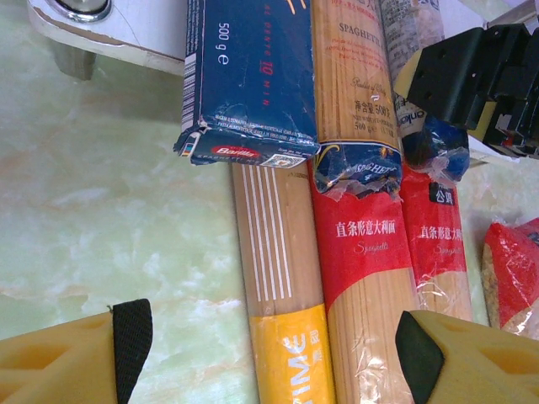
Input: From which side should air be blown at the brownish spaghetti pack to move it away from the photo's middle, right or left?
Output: Left.
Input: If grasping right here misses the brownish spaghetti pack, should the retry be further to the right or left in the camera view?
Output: Right.
